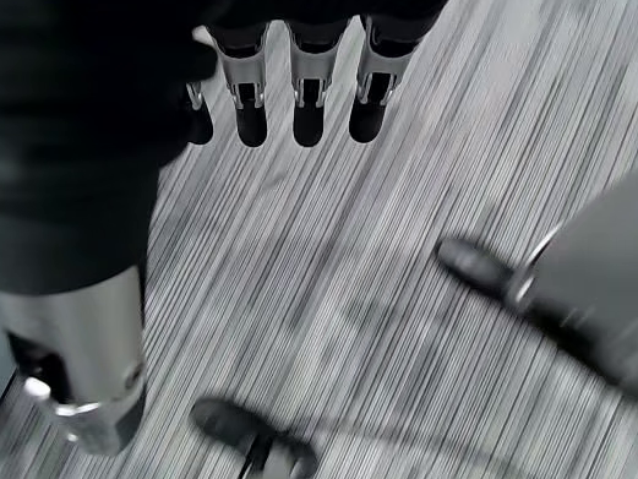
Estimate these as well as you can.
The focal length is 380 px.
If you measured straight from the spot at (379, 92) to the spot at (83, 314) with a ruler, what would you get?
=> 13.3 cm
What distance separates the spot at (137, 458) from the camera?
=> 50.6 cm
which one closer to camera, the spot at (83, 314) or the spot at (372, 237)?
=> the spot at (83, 314)
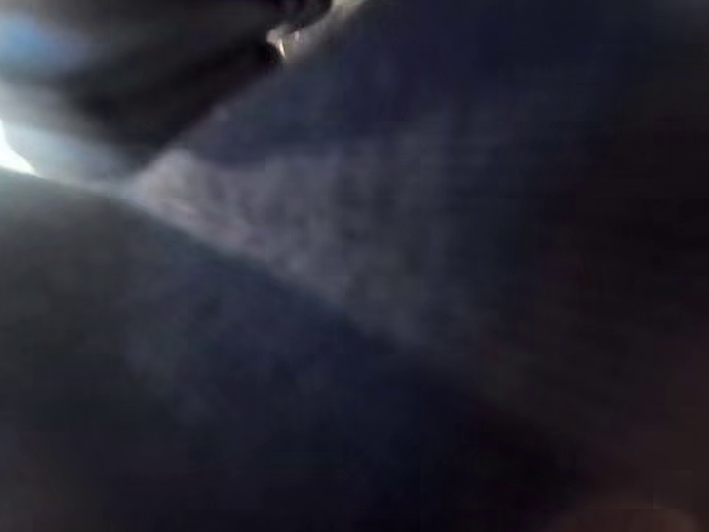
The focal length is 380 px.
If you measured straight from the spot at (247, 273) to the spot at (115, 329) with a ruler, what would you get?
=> 2.7 cm
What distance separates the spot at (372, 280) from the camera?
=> 7.1 cm
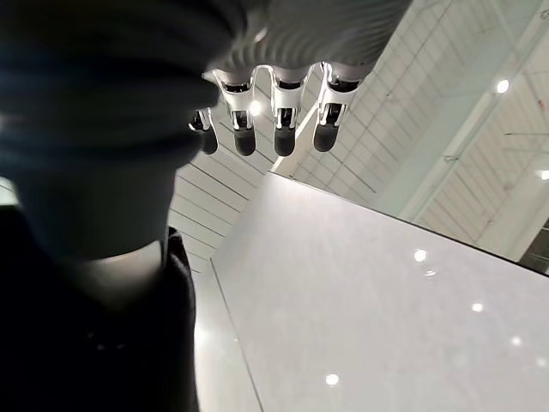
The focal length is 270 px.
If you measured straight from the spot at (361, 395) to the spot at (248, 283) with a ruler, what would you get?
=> 64.1 cm
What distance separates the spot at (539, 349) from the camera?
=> 34.0 cm
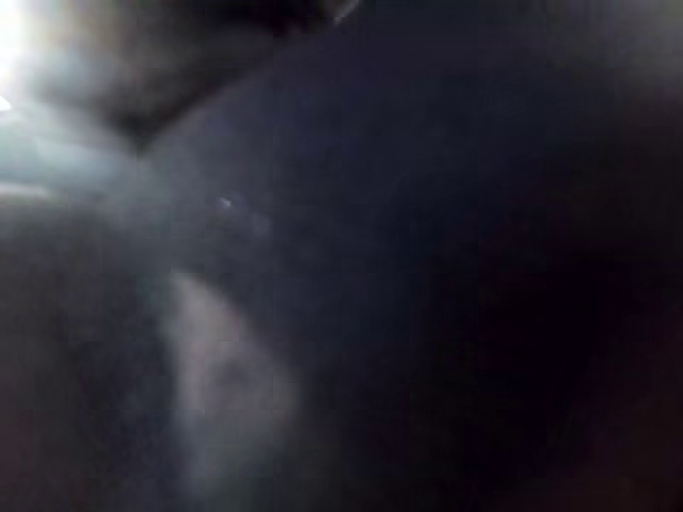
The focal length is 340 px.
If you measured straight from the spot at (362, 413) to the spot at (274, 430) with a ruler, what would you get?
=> 2.0 cm
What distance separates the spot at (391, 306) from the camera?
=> 7.2 cm
